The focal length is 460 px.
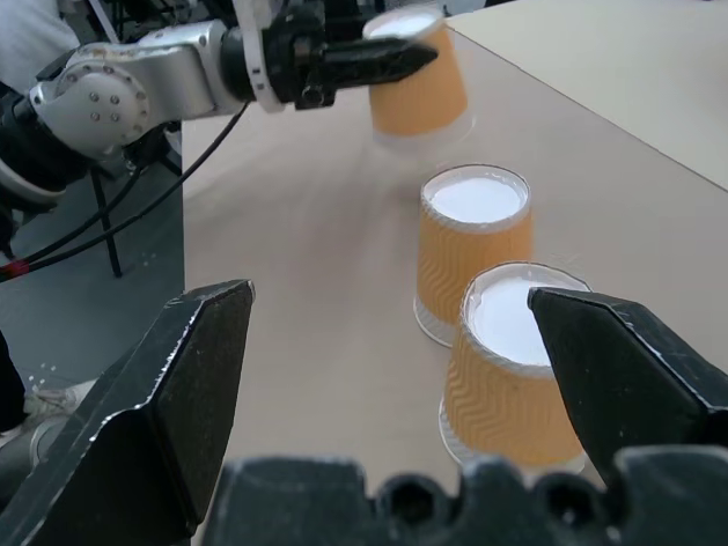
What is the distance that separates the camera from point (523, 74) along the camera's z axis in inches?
20.57

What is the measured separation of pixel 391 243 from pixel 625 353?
0.871 ft

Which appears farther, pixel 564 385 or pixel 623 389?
pixel 564 385

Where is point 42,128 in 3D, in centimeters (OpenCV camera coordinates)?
(-21.8, -9.8, 30.2)

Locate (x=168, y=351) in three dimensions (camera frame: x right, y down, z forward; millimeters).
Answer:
(-28, 11, 64)

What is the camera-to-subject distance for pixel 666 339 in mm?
69

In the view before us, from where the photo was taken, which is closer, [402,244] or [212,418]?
[212,418]

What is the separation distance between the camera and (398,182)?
1.286ft

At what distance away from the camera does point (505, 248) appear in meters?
0.216

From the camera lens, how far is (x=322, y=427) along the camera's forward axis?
23.5 cm

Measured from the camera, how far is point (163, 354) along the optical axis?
2.50 inches

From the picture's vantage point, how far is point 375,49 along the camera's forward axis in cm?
29.3

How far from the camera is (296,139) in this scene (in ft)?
1.557

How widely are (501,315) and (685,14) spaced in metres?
0.654

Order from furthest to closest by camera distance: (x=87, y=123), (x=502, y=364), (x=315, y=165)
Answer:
(x=315, y=165), (x=87, y=123), (x=502, y=364)

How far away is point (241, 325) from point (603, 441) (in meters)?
0.069

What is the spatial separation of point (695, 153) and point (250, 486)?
44.3cm

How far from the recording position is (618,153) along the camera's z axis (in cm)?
38.3

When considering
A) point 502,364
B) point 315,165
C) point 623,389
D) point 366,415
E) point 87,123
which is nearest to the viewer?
point 623,389

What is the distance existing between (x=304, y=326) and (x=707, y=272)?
248mm

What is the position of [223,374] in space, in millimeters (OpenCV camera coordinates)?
(-25, 18, 80)

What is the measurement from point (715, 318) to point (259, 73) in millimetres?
309

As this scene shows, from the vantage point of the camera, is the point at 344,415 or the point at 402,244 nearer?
the point at 344,415
